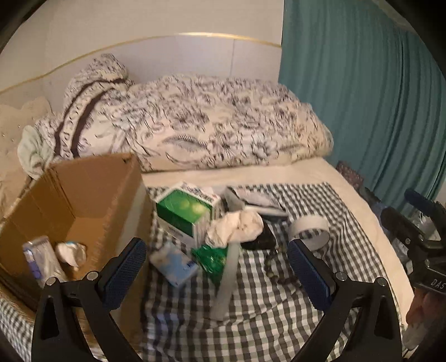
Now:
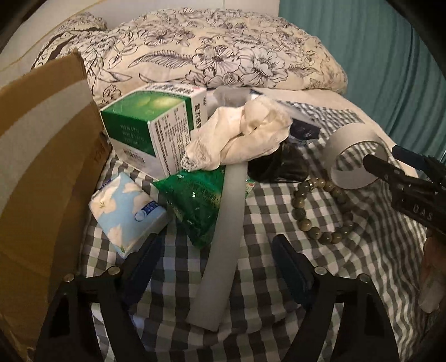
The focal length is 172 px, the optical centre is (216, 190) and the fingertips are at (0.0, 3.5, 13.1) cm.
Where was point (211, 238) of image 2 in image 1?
[220, 279]
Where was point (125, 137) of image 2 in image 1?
[173, 222]
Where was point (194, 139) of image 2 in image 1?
[213, 228]
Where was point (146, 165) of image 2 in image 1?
[184, 238]
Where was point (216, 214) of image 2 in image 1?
[223, 268]
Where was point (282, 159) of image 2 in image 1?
[258, 241]
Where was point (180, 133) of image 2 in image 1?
[205, 224]
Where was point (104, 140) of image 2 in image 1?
[151, 213]
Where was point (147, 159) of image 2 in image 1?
[185, 236]
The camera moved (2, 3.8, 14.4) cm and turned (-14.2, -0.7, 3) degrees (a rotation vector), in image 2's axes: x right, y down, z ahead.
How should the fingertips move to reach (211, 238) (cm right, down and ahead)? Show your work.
Same point in image 1: (220, 279)
Lens distortion: too large to triangulate
Depth by eye ≈ 13.0 cm
Right of the camera = (x - centre x) × depth / focal length = (211 - 216) × 13.0 / 172 = -0.4 cm
Down from the camera = (y - centre y) × depth / focal length = (238 - 190) × 13.0 / 172 = 3.6 cm
Offset = (right, down, depth) - fingertips = (-0.4, 3.6, 13.0) - (0.0, 3.5, 13.1) = (-0.4, 0.1, -0.1) cm
Between the fingers? yes
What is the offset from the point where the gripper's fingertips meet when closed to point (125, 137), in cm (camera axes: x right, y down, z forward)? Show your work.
Same point in image 1: (173, 222)
Lens distortion: too large to triangulate
Depth by eye ≈ 14.3 cm
Right of the camera ≈ -8.7 cm
Down from the camera ≈ -5.2 cm
Offset = (right, down, depth) - fingertips = (-8.7, -5.2, 14.3) - (0.0, 3.5, 13.1) = (-8.7, -8.7, 1.2) cm
Between the fingers? no
